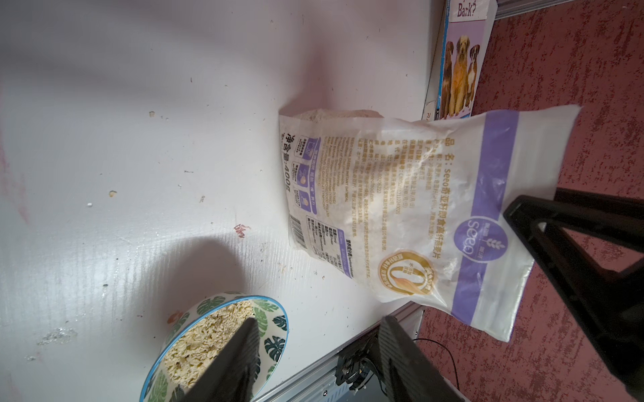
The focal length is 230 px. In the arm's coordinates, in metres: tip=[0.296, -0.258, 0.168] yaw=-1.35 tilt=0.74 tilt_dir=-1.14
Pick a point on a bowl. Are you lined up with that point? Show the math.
Bowl: at (159, 390)
Going straight down, the gripper lands at: (205, 215)
Gap right in the picture ≈ -0.061 m
Gap up in the picture ≈ -0.109 m
Picture right, in the arm's axes = (cos(yaw), sin(yaw)) = (cos(-1.35), sin(-1.35)) = (0.219, -0.976)
Picture up, in the arm's axes = (-sin(yaw), cos(yaw)) = (0.976, 0.219)
Move = gap right × picture right + gap up × picture up = -0.061 × (0.219, -0.976) + (-0.109) × (0.976, 0.219) = (-0.120, 0.036) m
Goal = tip + move = (0.296, -0.258) + (-0.120, 0.036) = (0.176, -0.222) m
Distance to move = √((-0.120)² + 0.036²) = 0.125 m
Lined up (within 0.02 m)? 0.125 ≥ 0.02, so no
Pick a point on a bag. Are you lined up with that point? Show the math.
Bag: at (401, 191)
Going straight down, the gripper lands at: (205, 215)
Gap right in the picture ≈ 0.091 m
Gap up in the picture ≈ 0.034 m
Picture right, in the arm's axes = (cos(yaw), sin(yaw)) = (cos(-1.35), sin(-1.35)) = (0.219, -0.976)
Picture up, in the arm's axes = (-sin(yaw), cos(yaw)) = (0.976, 0.219)
Move = gap right × picture right + gap up × picture up = 0.091 × (0.219, -0.976) + 0.034 × (0.976, 0.219) = (0.053, -0.081) m
Goal = tip + move = (0.296, -0.258) + (0.053, -0.081) = (0.349, -0.339) m
Distance to move = √(0.053² + (-0.081)²) = 0.097 m
Lined up (within 0.02 m)? 0.097 ≥ 0.02, so no
